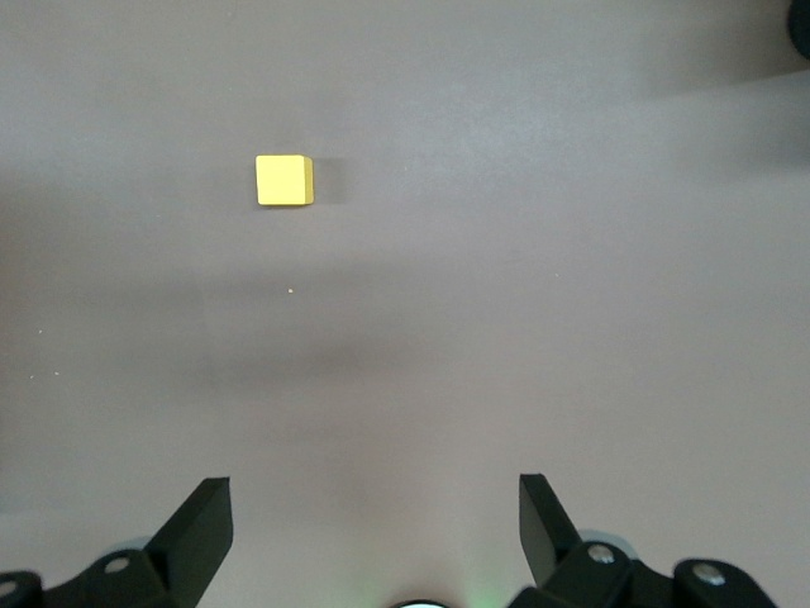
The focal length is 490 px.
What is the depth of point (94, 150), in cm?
54.5
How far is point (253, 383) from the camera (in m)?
0.605
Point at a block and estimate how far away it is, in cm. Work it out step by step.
Location: (285, 180)
Opposite edges: (257, 180), (313, 180)
Size in the image = 313 − 257 = 56 px
Physical size ≈ 5.6 cm
Depth = focal length × physical size / size in the image = 490 × 5.6 / 56 = 49.0 cm
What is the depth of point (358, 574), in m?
0.665
